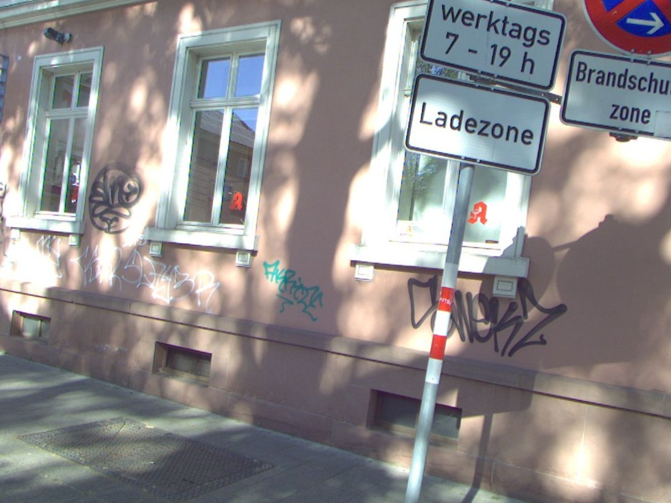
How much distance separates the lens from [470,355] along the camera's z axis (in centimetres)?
447

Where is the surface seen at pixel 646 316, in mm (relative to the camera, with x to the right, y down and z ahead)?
(2069, 414, 3918)

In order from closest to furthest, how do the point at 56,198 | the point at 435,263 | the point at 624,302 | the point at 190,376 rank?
the point at 624,302 < the point at 435,263 < the point at 190,376 < the point at 56,198

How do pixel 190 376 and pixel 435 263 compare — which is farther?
pixel 190 376

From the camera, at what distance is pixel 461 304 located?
453 centimetres

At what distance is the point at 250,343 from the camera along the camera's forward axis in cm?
543

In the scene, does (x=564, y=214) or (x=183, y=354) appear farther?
(x=183, y=354)

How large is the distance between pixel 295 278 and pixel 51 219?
152 inches

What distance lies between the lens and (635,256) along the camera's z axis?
13.1 feet

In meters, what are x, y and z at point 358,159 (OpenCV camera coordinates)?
(0.20, -0.75, 5.18)

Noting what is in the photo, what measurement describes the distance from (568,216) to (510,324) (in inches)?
33.5

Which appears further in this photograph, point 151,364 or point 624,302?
point 151,364

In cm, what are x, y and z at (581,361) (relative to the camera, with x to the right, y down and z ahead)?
(171, 74, 408)

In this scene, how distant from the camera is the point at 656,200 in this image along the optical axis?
3988mm

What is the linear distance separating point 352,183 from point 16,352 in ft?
15.9

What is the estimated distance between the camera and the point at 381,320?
4.86 m

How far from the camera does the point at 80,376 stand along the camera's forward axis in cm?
653

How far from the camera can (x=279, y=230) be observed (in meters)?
5.50

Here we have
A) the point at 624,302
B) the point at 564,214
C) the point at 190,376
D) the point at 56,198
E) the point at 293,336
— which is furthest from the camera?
the point at 56,198

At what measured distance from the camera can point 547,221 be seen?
436 centimetres

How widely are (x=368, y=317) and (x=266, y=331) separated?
0.99 metres

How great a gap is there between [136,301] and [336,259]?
246cm

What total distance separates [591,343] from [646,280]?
53 centimetres
